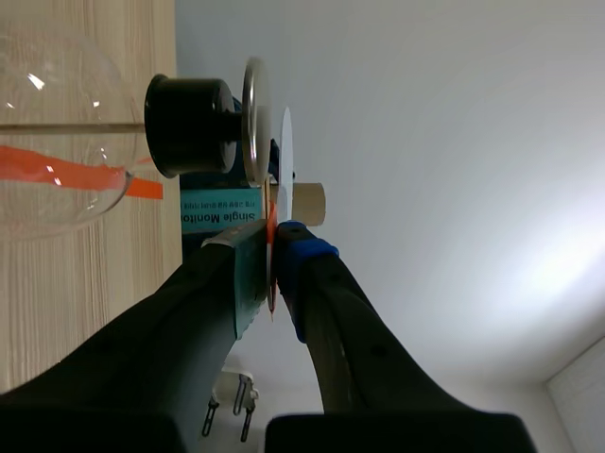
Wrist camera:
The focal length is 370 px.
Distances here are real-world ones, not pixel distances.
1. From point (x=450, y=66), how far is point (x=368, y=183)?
roughly 39.1 centimeters
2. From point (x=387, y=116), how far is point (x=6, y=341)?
roughly 90.8 centimeters
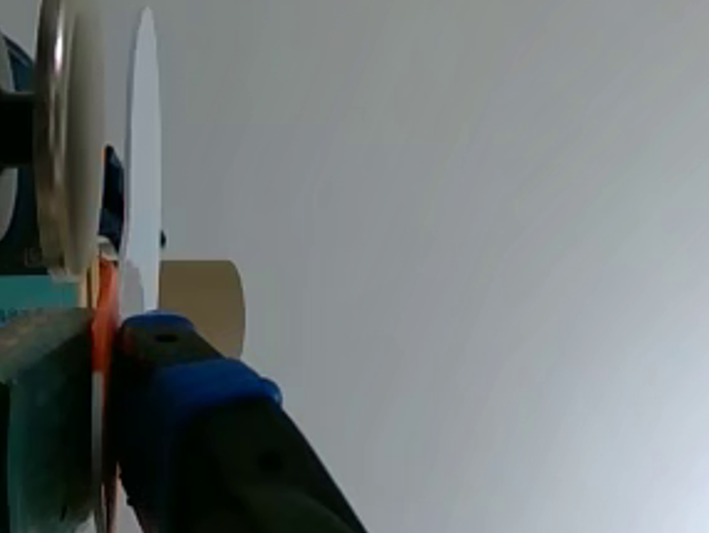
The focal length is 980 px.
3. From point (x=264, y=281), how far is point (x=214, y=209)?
roughly 12.2 centimeters
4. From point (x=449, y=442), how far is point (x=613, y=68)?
roughly 59.2 centimeters
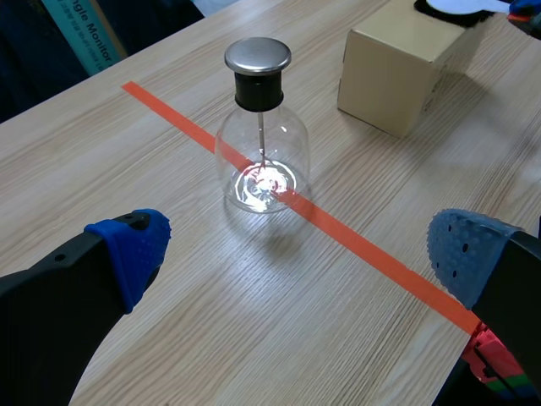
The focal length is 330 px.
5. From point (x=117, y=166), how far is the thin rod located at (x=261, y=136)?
roughly 21.2 centimeters
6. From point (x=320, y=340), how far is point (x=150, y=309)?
roughly 15.1 centimeters
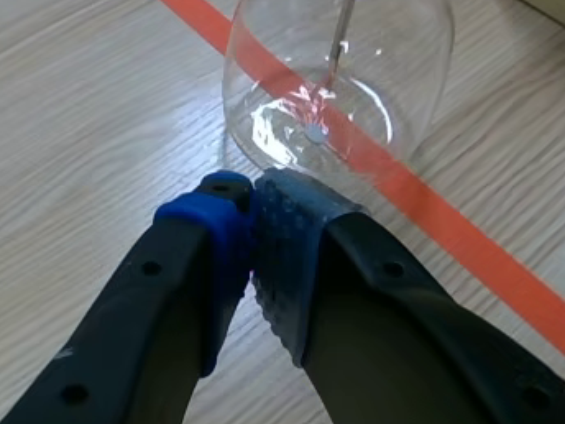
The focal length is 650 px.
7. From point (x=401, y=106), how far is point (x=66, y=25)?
roughly 19.3 centimeters
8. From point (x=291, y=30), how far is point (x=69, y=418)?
roughly 20.1 centimeters
